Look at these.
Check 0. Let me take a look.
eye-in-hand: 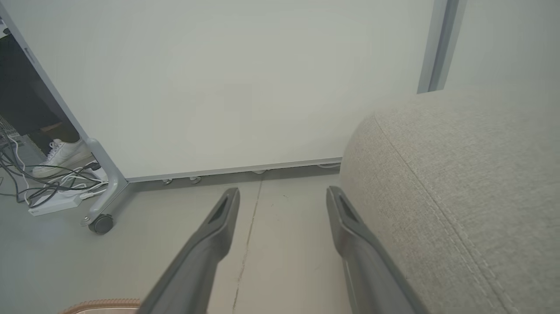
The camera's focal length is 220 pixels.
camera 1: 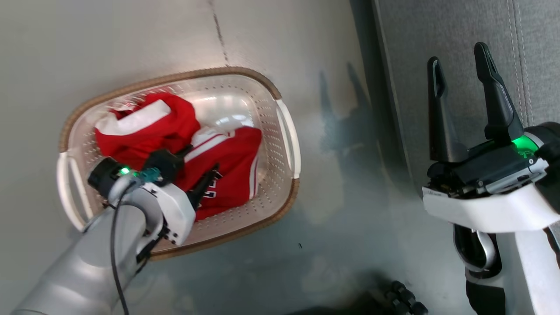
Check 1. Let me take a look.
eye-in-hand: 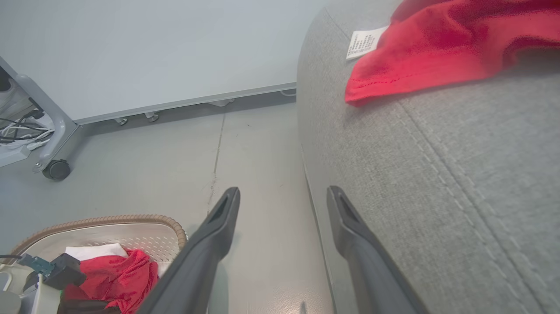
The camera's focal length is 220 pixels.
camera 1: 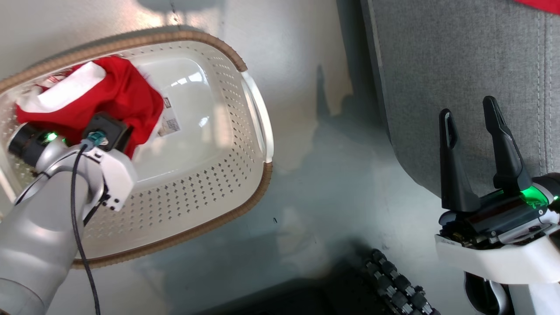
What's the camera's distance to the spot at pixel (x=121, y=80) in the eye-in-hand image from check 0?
Approximately 55.5 cm.
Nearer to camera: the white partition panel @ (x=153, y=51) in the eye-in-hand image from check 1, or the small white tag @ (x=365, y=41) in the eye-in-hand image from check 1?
The small white tag.
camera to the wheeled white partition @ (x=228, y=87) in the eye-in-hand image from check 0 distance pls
Approximately 56.2 cm.
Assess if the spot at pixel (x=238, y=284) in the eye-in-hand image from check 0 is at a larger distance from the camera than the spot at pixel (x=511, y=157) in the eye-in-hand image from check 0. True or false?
True.
